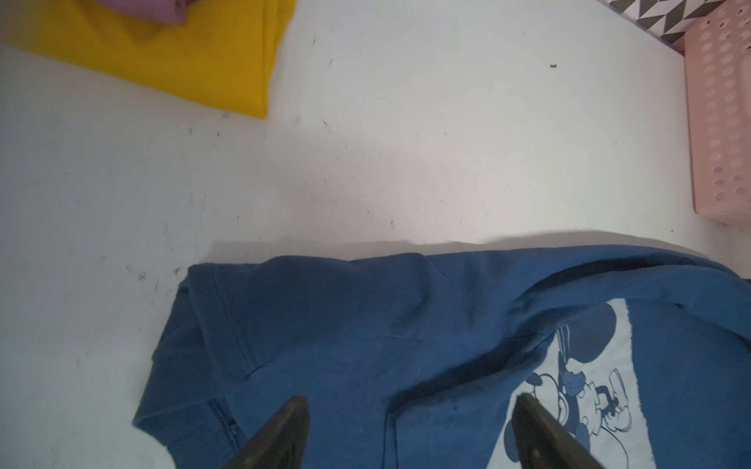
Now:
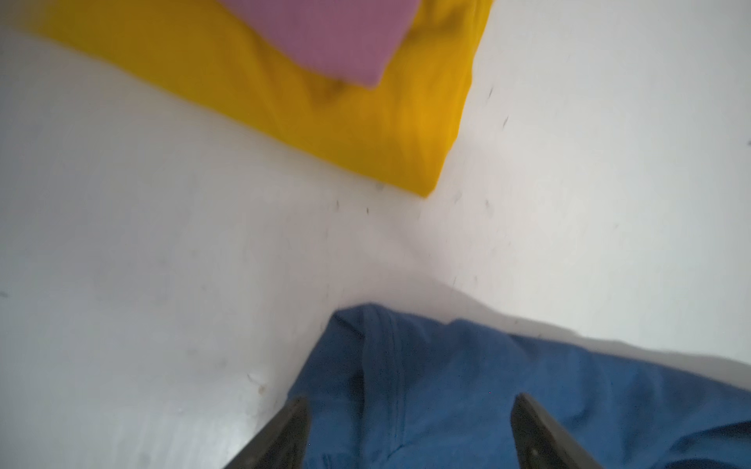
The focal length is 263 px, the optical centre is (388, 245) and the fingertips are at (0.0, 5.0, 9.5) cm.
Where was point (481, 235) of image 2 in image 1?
[324, 147]
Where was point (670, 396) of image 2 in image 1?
[492, 269]
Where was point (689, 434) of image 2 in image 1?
[522, 294]
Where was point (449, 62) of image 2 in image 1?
[244, 3]
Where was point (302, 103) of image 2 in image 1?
[127, 43]
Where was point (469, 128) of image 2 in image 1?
[299, 67]
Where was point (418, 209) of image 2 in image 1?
[264, 130]
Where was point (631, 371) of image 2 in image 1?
[461, 261]
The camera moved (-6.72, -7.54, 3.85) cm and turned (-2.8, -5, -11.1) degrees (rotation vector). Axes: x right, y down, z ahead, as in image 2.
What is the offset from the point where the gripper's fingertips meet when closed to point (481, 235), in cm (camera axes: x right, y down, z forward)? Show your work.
Same point in image 1: (324, 147)
Lens distortion: small
Corrected for the turn = (324, 147) rotated by (2.8, 5, 11.1) degrees = (368, 125)
Disparity in x = 368 - 481 = -113 px
Pixels from centre = 368 - 388 = -20 px
Depth = (focal length * move right - pixels from centre * move ahead) / disparity = (263 * (-6.72) - (-20) * 3.85) / (-113) = (-1767.36 - (-77)) / (-113) = -1690.36 / (-113) = 15.0 cm
Right of the camera = (x - centre x) * depth / focal length = (481 - 388) * 15.0 / 263 = 5.3 cm
Down from the camera = (y - centre y) * depth / focal length = (235 - 245) * 15.0 / 263 = -0.6 cm
Offset = (right, down, depth) - fingertips = (5.3, -0.6, 15.0) - (0.0, 5.0, 9.5) = (5.3, -5.6, 5.5) cm
Between the fingers? no
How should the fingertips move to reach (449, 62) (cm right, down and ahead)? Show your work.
Same point in image 1: (244, 3)
Lens distortion: small
Corrected for the turn = (244, 3) rotated by (2.8, 5, 11.1) degrees = (316, -34)
Disparity in x = 316 - 449 = -133 px
Pixels from centre = 316 - 388 = -72 px
Depth = (focal length * move right - pixels from centre * move ahead) / disparity = (263 * (-6.72) - (-72) * 3.85) / (-133) = (-1767.36 - (-277.2)) / (-133) = -1490.16 / (-133) = 11.2 cm
Right of the camera ≈ 2.6 cm
Down from the camera ≈ -7.3 cm
Offset = (right, down, depth) - fingertips = (2.6, -7.3, 11.2) - (0.0, 5.0, 9.5) = (2.6, -12.3, 1.7) cm
Between the fingers? no
